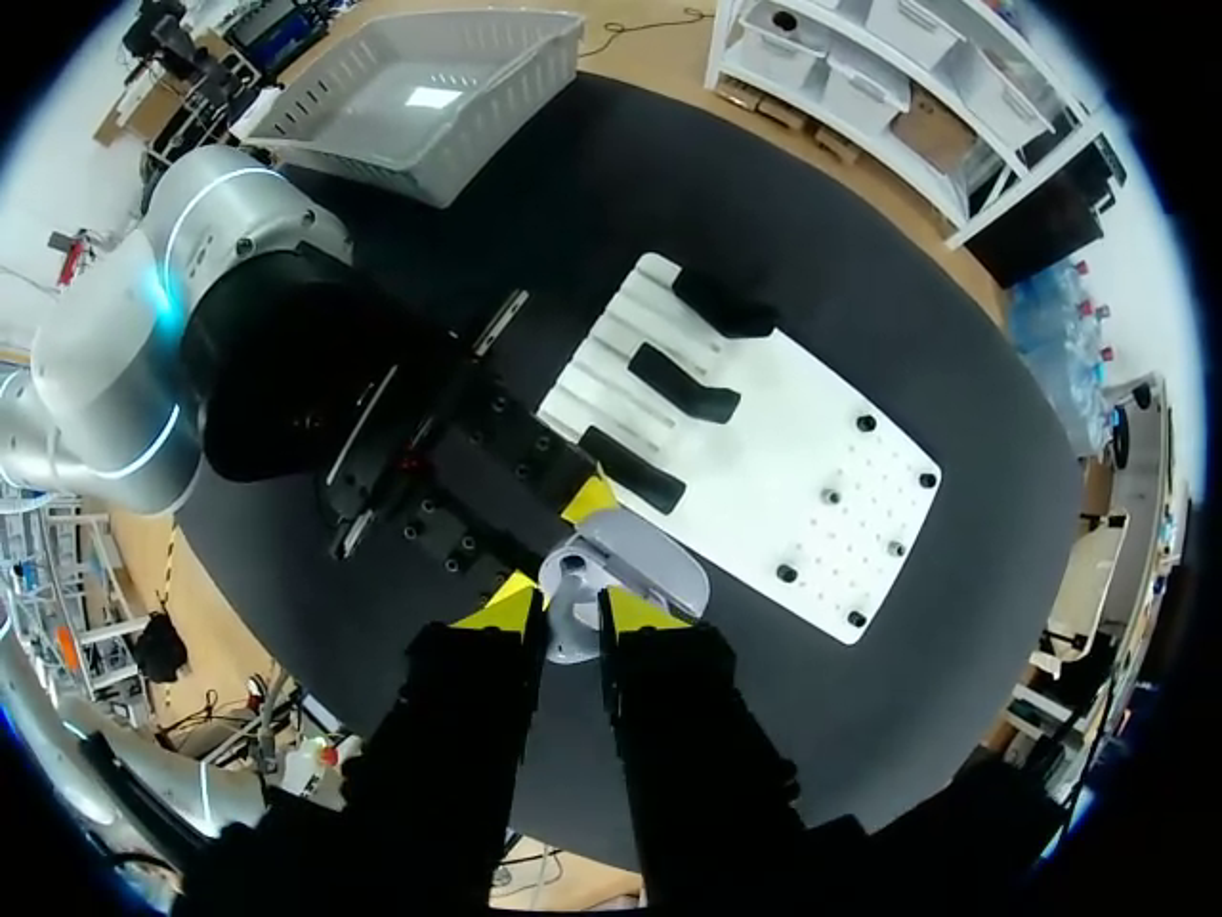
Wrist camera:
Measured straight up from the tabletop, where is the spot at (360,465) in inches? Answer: It's 5.3 inches up.
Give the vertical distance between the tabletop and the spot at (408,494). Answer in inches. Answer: Its height is 4.8 inches.
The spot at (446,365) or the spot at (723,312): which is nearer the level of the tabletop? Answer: It's the spot at (723,312).
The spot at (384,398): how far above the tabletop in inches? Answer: Its height is 5.3 inches.
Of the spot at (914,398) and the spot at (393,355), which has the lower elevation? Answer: It's the spot at (914,398).
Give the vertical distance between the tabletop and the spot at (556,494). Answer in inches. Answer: It's 5.0 inches up.
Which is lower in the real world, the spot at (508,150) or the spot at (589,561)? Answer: The spot at (508,150) is lower.
